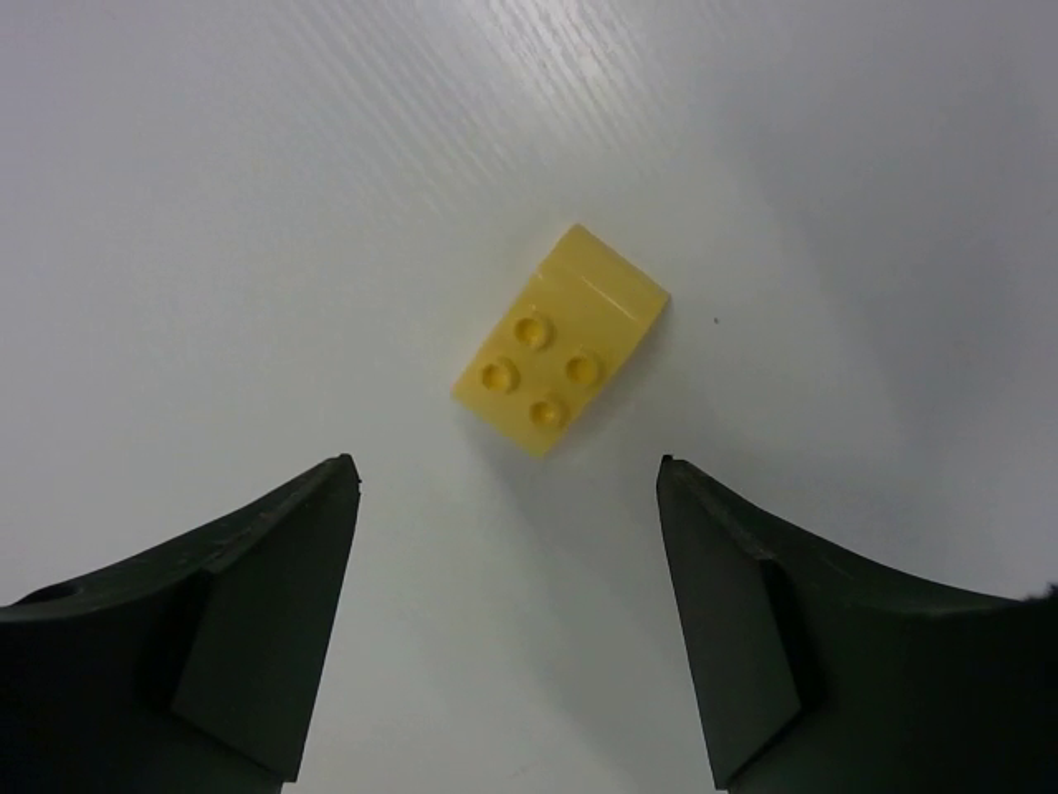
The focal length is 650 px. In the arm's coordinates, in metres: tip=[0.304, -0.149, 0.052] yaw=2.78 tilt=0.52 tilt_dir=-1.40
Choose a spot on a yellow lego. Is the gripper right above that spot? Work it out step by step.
Yellow lego: pixel (562, 366)
Going straight down, the gripper lands at: (539, 423)
Error right in the picture ≈ 0.006 m
Error up in the picture ≈ 0.017 m
Picture right, in the arm's axes = (cos(yaw), sin(yaw)) = (cos(2.78), sin(2.78)) = (-0.935, 0.354)
Picture up, in the arm's axes = (-sin(yaw), cos(yaw)) = (-0.354, -0.935)
Move = error right × picture right + error up × picture up = 0.006 × (-0.935, 0.354) + 0.017 × (-0.354, -0.935) = (-0.012, -0.014) m
Target = tip + move = (0.304, -0.149) + (-0.012, -0.014) = (0.292, -0.163) m
Length of the move = √((-0.012)² + (-0.014)²) = 0.018 m
Lined up (within 0.02 m)? 0.018 < 0.02, so yes
